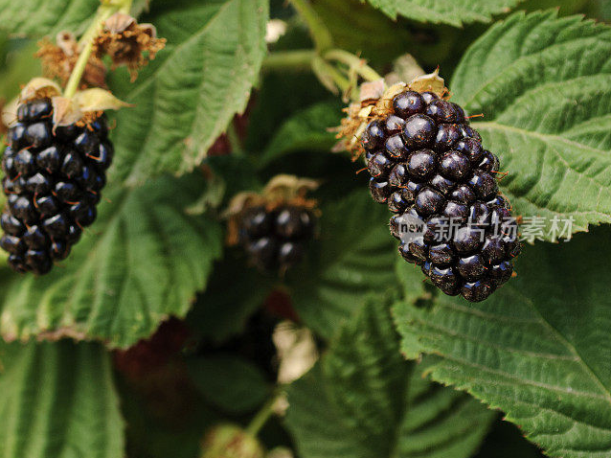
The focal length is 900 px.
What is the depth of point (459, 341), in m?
0.12
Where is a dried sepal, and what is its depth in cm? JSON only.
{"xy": [380, 106], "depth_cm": 11.0}
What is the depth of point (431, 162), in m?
0.10
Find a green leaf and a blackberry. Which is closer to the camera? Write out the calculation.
Green leaf: pixel (124, 269), depth ~ 14.1 cm
Blackberry: pixel (441, 194), depth ~ 10.2 cm
Comparison: 10.2 < 14.1
Answer: blackberry
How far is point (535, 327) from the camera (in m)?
0.12
